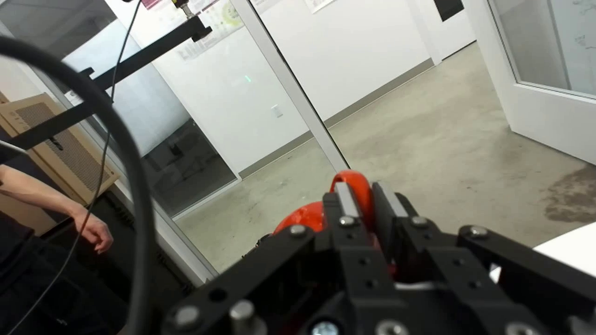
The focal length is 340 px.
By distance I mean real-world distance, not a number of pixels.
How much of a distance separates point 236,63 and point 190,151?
1052 millimetres

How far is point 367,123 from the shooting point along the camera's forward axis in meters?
3.388

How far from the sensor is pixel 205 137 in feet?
11.795

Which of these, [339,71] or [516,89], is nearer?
[516,89]

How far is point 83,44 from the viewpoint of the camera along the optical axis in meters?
2.966

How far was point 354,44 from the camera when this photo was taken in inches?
139.75

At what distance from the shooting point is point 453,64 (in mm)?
3430

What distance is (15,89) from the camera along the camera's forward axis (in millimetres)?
1682

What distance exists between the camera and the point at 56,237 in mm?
1427

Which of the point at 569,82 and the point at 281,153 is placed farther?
the point at 281,153

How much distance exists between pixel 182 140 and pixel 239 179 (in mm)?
740

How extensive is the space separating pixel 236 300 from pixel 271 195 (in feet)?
9.939

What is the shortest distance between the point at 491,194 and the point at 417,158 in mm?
702

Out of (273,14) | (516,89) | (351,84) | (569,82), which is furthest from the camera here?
(351,84)

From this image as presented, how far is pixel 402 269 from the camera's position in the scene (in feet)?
0.418

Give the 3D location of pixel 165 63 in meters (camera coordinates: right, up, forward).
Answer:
(-1.262, 0.994, 3.262)

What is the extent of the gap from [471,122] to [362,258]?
2.561 meters

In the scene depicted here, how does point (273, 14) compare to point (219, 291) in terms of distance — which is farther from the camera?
point (273, 14)

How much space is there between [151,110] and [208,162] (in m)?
0.775

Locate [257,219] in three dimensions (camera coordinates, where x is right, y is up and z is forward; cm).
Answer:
(-33.3, -43.6, 283.6)

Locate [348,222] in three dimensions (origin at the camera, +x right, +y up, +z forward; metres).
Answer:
(0.019, -0.020, 0.126)

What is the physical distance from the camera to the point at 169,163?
363.3 cm

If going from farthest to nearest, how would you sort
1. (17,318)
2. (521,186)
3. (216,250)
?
(216,250) > (521,186) > (17,318)
